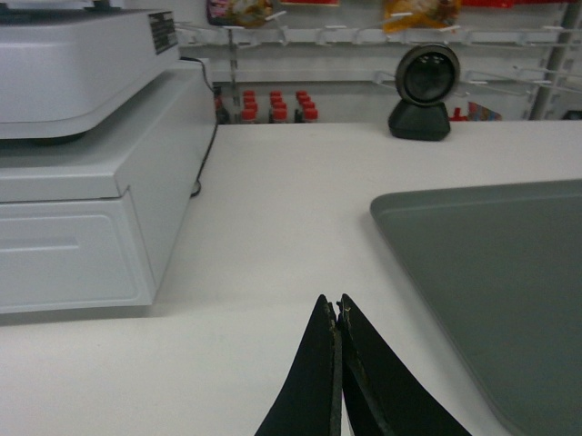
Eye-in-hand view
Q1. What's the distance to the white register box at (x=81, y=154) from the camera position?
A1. About 21.0 centimeters.

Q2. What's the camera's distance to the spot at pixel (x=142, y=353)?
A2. About 22.6 centimeters.

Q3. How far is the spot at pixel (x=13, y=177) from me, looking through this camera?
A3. About 18.6 centimeters.

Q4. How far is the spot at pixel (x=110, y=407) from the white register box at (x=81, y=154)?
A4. About 14.2 centimeters.

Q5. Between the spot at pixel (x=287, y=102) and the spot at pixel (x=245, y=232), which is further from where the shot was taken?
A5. The spot at pixel (x=287, y=102).

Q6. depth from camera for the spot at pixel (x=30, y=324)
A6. About 24.2 centimeters.

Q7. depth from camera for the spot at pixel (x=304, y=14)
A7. About 92.4 centimeters.

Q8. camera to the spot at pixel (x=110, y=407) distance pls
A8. About 19.7 centimeters.

